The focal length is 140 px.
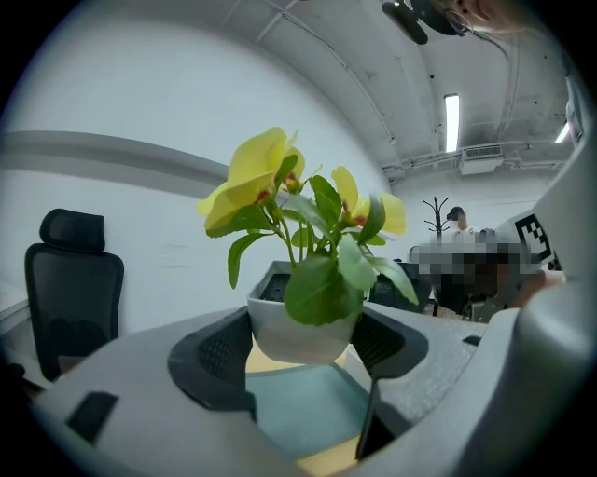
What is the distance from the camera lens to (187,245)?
1.989 ft

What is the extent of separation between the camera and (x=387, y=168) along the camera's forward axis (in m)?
2.81

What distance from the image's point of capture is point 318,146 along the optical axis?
45.82 inches

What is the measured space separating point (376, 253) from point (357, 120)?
2.32 m

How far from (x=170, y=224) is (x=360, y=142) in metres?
2.74

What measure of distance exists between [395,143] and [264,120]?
235.6 centimetres

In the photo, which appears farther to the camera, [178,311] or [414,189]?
[414,189]

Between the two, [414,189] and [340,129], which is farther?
[414,189]

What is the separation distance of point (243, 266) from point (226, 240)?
192 millimetres

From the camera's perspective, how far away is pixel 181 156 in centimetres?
49.9

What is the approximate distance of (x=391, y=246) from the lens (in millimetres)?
3103

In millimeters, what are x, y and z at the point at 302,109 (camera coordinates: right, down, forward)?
(32, -1212, 1058)

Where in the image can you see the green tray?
(298, 402)

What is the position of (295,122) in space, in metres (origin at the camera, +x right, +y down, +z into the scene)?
(-0.034, -0.953, 0.975)

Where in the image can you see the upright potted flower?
[298, 331]

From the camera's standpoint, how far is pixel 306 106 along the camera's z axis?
1102 mm

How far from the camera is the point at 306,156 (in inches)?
40.78

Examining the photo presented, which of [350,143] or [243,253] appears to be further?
[350,143]

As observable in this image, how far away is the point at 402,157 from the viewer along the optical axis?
103.38 inches
